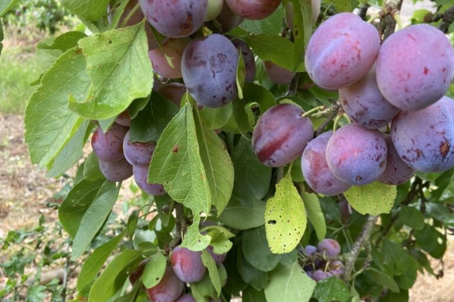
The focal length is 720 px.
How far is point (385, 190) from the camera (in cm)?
51.0
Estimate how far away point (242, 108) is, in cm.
53.5
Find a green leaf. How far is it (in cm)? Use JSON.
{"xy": [54, 107], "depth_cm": 45.3}
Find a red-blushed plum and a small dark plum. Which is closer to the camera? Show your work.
Red-blushed plum: pixel (341, 51), depth ≈ 40.9 cm
Small dark plum: pixel (281, 135), depth ≈ 49.8 cm
Comparison: 40.9 < 49.8
Answer: red-blushed plum
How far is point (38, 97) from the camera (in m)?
0.451
